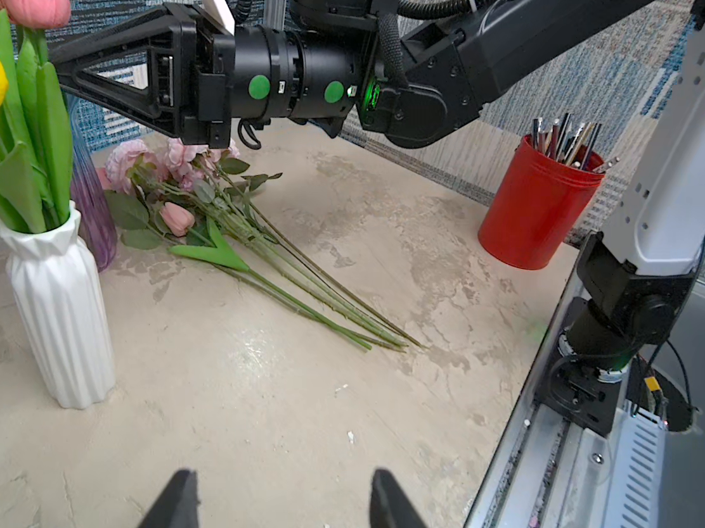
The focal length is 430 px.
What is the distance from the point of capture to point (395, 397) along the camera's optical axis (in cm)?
45.2

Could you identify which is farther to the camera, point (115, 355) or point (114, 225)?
point (114, 225)

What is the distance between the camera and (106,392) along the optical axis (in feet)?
1.206

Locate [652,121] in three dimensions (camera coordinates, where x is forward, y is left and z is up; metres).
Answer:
(0.684, -0.423, 0.194)

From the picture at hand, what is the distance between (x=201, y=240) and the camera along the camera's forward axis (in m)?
0.563

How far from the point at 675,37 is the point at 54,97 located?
2.455 feet

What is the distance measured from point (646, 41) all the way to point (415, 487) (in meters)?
0.640

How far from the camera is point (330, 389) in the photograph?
44.1 cm

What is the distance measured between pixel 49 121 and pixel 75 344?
6.72 inches

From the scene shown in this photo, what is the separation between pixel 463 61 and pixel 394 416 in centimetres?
30.4

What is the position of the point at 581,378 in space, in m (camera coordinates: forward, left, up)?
(0.515, -0.244, -0.116)

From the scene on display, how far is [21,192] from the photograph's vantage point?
217 millimetres

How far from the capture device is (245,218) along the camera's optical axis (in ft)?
1.965

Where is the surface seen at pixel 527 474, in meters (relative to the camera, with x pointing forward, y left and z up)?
(0.428, -0.156, -0.181)

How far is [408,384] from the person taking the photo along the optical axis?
0.469 metres

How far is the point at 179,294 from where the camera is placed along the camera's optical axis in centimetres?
48.4

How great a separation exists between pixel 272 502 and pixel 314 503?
35 mm

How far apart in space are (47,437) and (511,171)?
0.624 m

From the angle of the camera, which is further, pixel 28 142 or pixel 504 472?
pixel 504 472

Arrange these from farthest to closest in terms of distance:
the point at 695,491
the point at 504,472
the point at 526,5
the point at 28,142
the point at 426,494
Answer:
the point at 695,491 → the point at 504,472 → the point at 426,494 → the point at 526,5 → the point at 28,142

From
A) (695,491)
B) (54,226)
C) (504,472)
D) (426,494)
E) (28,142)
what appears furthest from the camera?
(695,491)

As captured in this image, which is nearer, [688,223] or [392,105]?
[392,105]

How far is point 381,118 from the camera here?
1.016 feet
